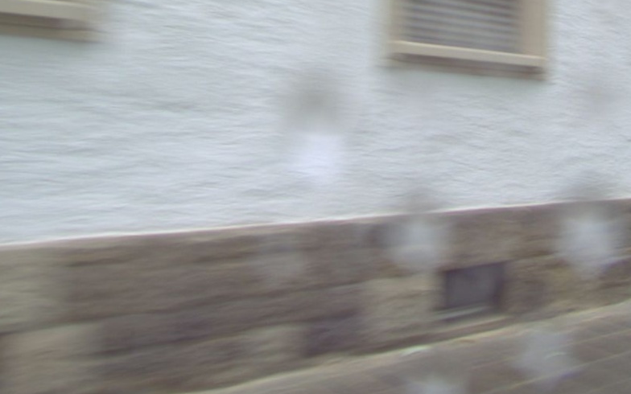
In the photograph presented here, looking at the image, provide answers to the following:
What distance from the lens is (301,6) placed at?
4.25m

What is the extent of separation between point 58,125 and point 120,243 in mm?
581

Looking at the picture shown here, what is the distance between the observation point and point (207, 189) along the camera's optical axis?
4.04 m

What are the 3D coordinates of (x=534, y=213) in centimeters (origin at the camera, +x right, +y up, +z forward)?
(149, -11, 533)

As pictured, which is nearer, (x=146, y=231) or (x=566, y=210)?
(x=146, y=231)

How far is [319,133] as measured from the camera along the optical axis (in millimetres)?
4386

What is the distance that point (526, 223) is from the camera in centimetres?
530

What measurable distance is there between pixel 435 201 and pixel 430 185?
0.33 ft

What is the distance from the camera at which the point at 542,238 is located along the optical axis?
5359 mm

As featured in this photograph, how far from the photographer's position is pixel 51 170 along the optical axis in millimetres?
3616

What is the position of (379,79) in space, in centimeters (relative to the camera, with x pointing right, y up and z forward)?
(37, 66, 458)

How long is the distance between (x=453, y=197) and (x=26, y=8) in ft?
8.73

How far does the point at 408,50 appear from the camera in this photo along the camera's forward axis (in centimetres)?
460

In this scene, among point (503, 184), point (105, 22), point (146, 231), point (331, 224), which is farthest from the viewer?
point (503, 184)

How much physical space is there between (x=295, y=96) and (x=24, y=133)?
4.50 ft

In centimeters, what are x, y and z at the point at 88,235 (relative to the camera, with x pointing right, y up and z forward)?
(-100, -16, 372)

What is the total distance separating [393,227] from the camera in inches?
179

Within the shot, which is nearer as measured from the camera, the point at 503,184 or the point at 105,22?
the point at 105,22

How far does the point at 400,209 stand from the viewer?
4.74 meters

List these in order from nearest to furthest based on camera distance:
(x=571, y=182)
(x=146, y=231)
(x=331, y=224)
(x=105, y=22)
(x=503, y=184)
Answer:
1. (x=105, y=22)
2. (x=146, y=231)
3. (x=331, y=224)
4. (x=503, y=184)
5. (x=571, y=182)

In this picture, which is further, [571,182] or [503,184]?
[571,182]

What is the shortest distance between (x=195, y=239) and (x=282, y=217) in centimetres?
52

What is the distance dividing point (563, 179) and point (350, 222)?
6.33ft
